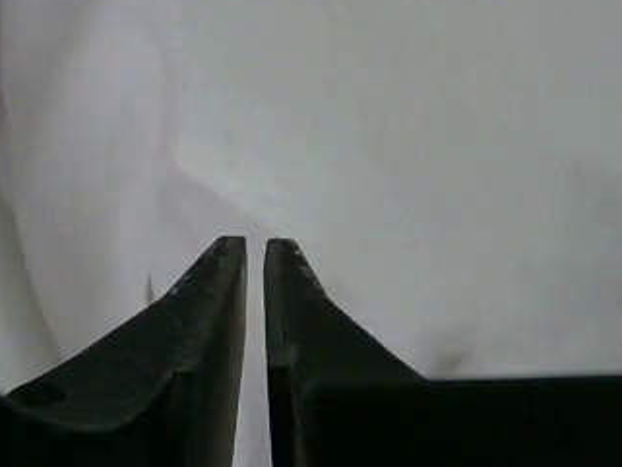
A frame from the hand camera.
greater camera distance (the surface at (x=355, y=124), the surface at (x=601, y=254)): the surface at (x=601, y=254)
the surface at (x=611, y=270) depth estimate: 453 millimeters
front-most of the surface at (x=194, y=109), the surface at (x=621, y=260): the surface at (x=194, y=109)
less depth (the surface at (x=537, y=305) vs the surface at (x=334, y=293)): the surface at (x=334, y=293)
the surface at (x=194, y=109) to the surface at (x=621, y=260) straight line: 288 millimeters
